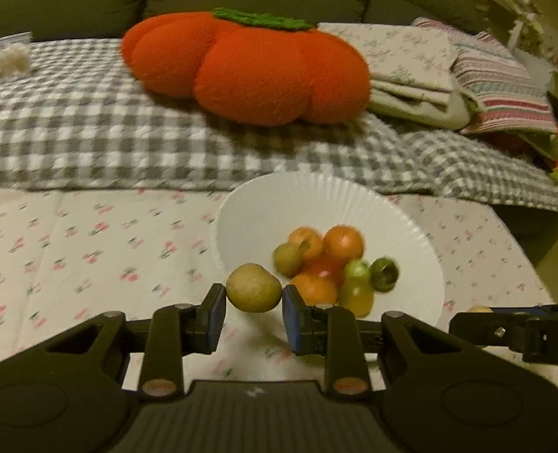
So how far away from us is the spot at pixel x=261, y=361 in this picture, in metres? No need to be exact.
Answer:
0.22
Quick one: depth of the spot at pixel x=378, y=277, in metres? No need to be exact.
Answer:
0.27
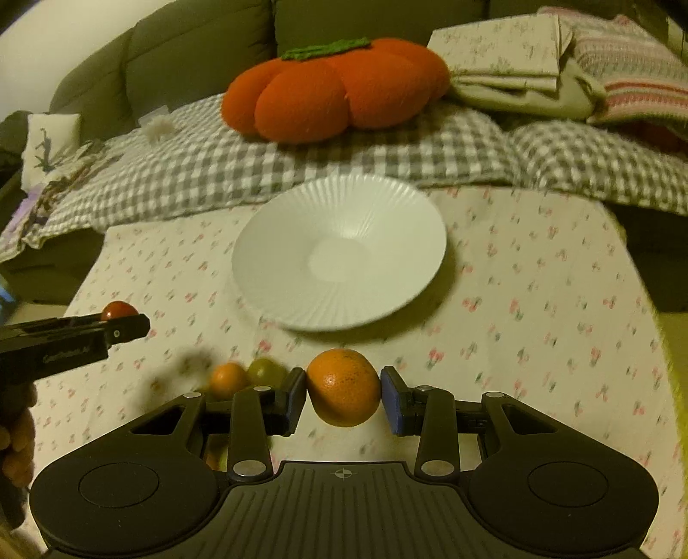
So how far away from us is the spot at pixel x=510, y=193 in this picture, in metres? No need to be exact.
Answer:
0.34
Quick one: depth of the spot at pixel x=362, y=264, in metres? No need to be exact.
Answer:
0.33
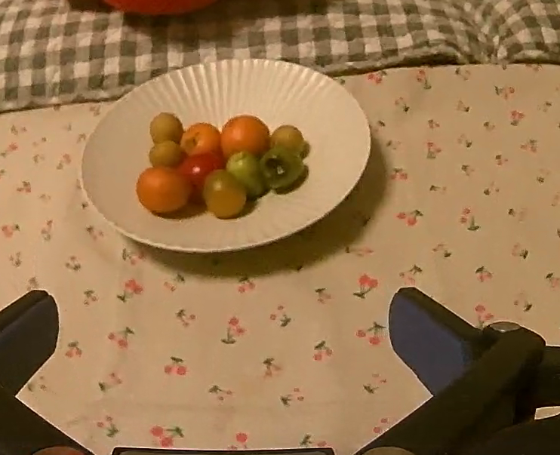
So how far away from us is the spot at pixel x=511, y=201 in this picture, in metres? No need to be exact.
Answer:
0.39
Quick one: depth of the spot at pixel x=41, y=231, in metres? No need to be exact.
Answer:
0.41
